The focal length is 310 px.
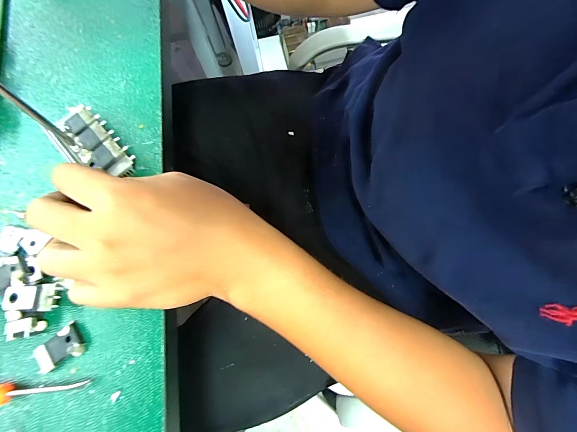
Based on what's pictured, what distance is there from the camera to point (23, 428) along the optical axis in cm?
18.4

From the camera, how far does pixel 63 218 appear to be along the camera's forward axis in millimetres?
167

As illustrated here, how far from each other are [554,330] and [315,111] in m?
0.340

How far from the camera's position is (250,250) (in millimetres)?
184

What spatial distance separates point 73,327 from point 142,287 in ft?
0.211

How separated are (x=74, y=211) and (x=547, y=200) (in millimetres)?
265

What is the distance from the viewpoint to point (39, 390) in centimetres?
18.4

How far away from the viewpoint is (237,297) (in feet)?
0.633

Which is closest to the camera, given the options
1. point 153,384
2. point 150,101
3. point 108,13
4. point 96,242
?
point 96,242

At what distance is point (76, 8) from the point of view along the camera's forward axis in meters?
0.277

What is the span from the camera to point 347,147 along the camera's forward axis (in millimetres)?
356

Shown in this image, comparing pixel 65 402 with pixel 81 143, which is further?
pixel 81 143

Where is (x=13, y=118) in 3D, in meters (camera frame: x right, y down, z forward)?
(-0.224, -0.080, 0.252)

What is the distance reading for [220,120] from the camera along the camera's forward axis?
0.432 metres

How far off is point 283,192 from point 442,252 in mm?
229

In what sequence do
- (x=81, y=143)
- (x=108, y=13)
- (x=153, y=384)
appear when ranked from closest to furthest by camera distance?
(x=153, y=384) → (x=81, y=143) → (x=108, y=13)

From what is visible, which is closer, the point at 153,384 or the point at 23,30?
the point at 153,384

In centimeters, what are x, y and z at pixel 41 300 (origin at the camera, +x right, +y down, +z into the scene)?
(-15.2, 5.2, 19.1)

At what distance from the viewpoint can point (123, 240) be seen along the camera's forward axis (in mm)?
164

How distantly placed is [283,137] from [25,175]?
11.22 inches

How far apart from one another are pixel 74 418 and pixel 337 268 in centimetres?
28.2

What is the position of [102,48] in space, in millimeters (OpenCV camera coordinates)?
(-157, -142, 262)

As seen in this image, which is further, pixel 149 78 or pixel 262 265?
pixel 149 78
